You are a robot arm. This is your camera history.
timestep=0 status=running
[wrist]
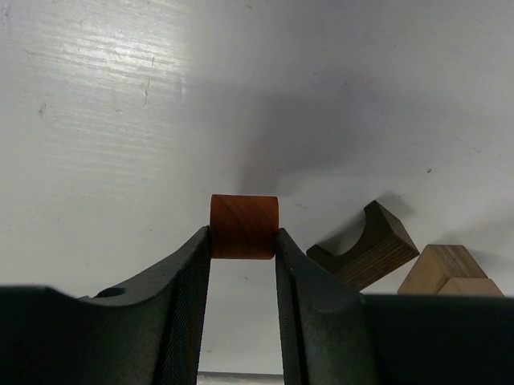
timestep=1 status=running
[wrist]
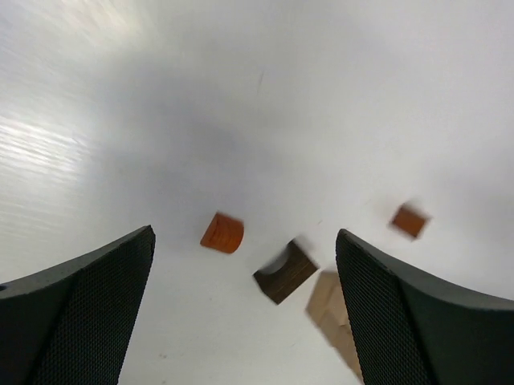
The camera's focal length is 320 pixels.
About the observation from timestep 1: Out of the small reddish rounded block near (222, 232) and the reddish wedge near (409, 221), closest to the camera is the small reddish rounded block.
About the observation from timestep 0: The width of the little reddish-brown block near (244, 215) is 30 mm.
